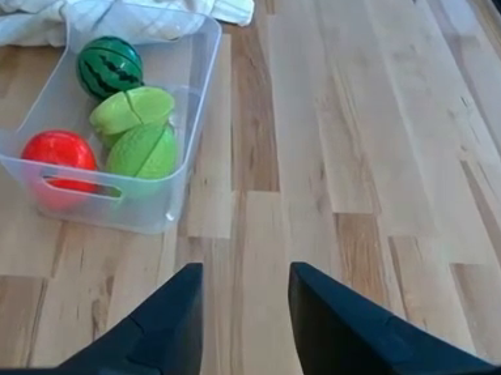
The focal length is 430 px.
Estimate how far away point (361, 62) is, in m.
0.484
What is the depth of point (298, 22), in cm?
52.1
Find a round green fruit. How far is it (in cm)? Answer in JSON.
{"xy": [109, 63], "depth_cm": 37.8}
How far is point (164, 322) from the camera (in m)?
0.072
